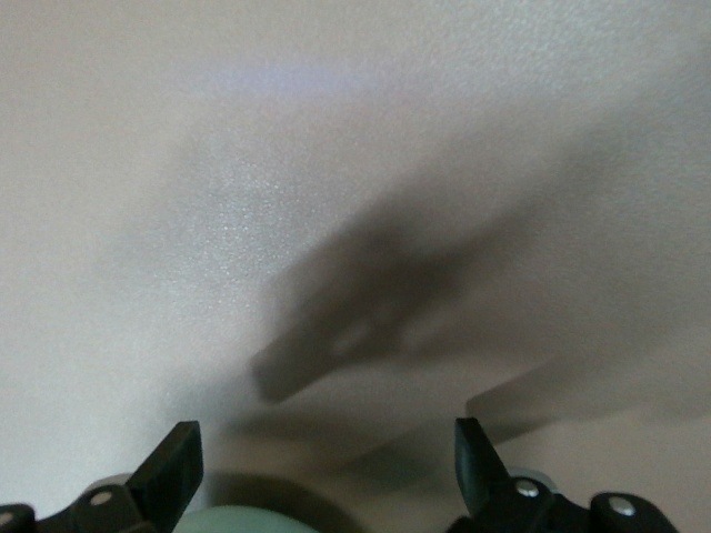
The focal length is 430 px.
Distance of the spot at pixel (33, 137) from the lens? Give it in centimetres. Reply in plain English.
=> Roughly 14.2 cm.
From where the camera stands, is the spot at pixel (244, 80) or the spot at pixel (229, 368) closer? Reply in plain English.
=> Looks like the spot at pixel (244, 80).
From where this photo was taken, how far away is the spot at pixel (579, 82)? Give it in centimetres. Reply in plain English.
=> 10.2 cm, roughly.
Between the spot at pixel (33, 137) and the spot at pixel (579, 82), how far is it? Give it in centimetres. Reply in plain English.
=> It comes to 16.6 cm.
I want to know how far the spot at pixel (269, 31) is from the camera. Give it in centimetres. Reply in plain English.
=> It's about 11.3 cm away.
Which of the spot at pixel (73, 321) or the spot at pixel (121, 505) is the shorter distance from the camera? Reply in plain English.
=> The spot at pixel (121, 505) is nearer the lens.
